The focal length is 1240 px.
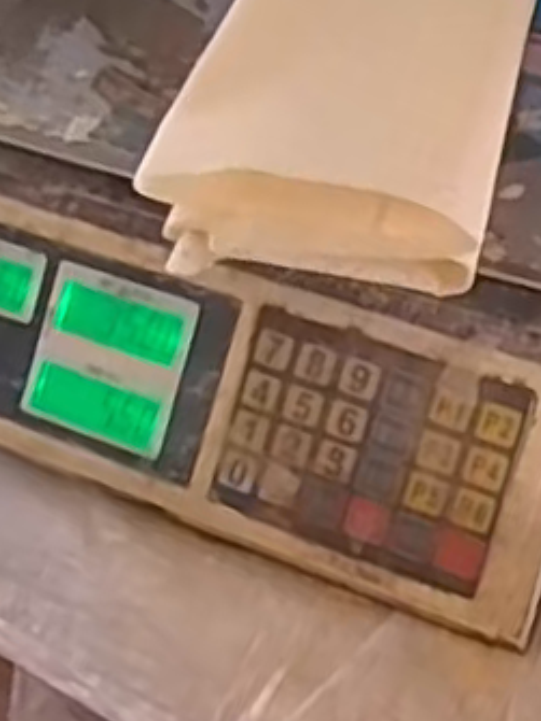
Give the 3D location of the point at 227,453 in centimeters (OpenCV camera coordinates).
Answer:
(-1.6, 3.5, 46.7)

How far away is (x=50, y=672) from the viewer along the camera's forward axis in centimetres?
46.1

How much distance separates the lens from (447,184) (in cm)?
38.9

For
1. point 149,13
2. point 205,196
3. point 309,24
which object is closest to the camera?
point 205,196

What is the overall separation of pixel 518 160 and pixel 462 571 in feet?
0.508

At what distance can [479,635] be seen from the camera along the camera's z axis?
1.435 ft

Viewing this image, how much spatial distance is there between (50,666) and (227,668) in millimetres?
68

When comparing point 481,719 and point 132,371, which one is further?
point 132,371

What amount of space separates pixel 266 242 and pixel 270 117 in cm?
4.4

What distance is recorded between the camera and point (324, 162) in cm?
39.9

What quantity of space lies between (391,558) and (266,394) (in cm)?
7.5

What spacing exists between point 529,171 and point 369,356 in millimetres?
94

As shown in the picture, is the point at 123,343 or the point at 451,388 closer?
the point at 451,388

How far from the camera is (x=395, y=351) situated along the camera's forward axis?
1.455 ft

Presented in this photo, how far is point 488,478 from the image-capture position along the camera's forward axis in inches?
17.00

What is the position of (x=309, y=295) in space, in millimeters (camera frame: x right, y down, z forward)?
(14, -24, 455)

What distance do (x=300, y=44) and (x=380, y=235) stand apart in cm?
8.8

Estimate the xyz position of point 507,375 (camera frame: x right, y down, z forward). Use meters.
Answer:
(0.083, 0.005, 0.430)

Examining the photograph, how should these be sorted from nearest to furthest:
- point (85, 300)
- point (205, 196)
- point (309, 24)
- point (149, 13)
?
point (205, 196) < point (309, 24) < point (85, 300) < point (149, 13)

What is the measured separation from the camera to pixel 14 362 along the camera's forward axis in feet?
1.641

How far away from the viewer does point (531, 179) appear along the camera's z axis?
0.457 m

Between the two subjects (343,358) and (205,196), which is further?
(343,358)

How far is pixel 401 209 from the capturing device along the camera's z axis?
0.391 meters
